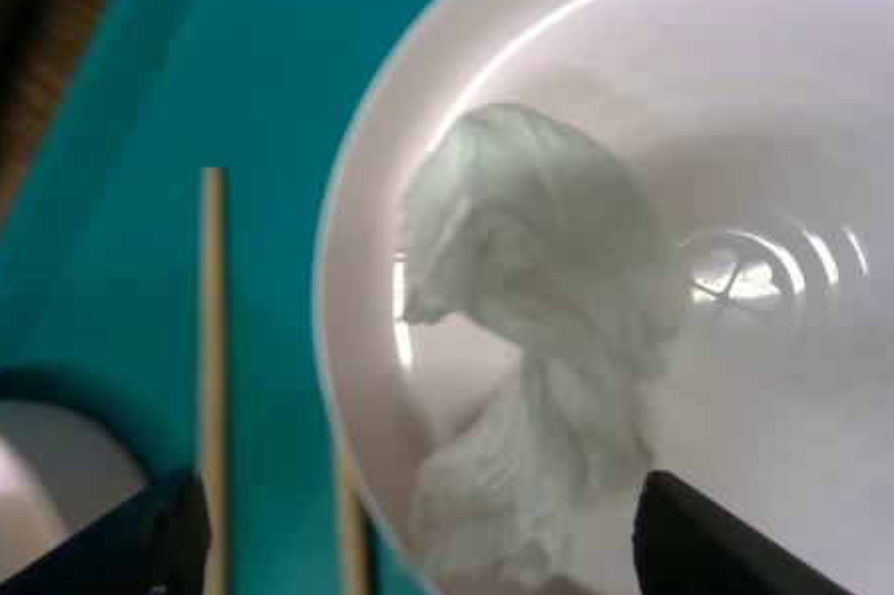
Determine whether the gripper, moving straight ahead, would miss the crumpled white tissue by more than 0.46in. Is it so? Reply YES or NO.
YES.
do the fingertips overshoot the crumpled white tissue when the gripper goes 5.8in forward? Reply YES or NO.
YES.
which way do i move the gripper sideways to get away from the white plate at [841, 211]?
Left.
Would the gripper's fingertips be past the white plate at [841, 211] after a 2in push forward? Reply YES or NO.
NO.
